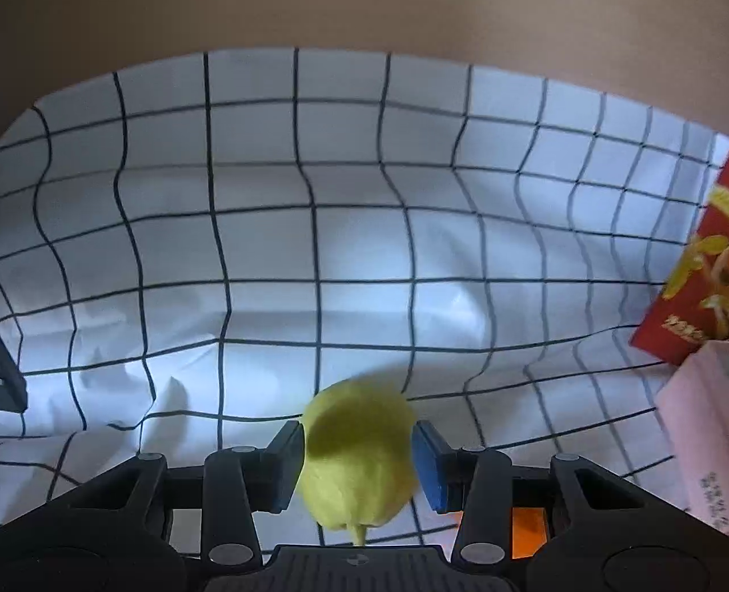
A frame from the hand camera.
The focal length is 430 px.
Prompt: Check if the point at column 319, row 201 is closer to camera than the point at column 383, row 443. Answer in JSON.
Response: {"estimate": false}

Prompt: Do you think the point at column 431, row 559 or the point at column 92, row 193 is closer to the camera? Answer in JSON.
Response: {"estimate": "point at column 431, row 559"}

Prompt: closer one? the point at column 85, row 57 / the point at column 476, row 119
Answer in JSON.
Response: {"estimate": "point at column 85, row 57"}

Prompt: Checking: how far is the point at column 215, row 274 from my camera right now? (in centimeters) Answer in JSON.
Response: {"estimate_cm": 20.8}

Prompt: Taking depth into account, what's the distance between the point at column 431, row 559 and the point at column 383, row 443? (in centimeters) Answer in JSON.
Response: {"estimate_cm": 10.5}

